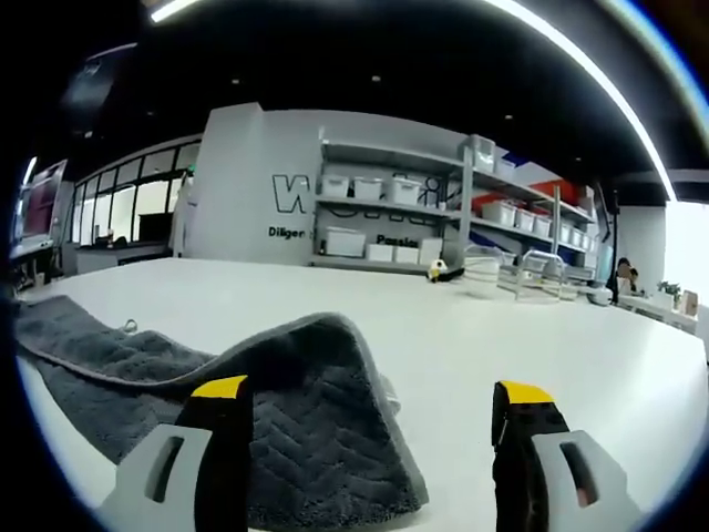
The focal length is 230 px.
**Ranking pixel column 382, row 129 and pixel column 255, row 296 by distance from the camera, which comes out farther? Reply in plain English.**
Pixel column 382, row 129 is deeper.

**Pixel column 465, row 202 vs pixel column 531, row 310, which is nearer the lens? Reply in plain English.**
Pixel column 531, row 310 sits closer.

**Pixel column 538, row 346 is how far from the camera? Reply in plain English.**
Roughly 306mm from the viewpoint.

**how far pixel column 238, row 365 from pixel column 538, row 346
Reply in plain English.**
About 419mm, straight-line.

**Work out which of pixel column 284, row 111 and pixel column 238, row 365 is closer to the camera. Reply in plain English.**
Pixel column 238, row 365, by the look of it.

